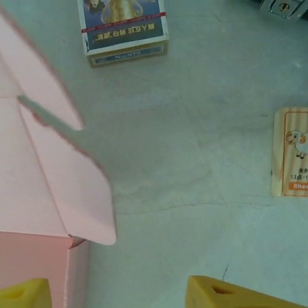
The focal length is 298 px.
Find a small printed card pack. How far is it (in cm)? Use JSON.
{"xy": [124, 31], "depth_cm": 20.6}
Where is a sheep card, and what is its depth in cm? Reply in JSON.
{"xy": [301, 153], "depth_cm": 19.3}
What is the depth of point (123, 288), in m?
0.219
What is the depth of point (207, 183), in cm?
21.4
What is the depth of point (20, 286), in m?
0.085
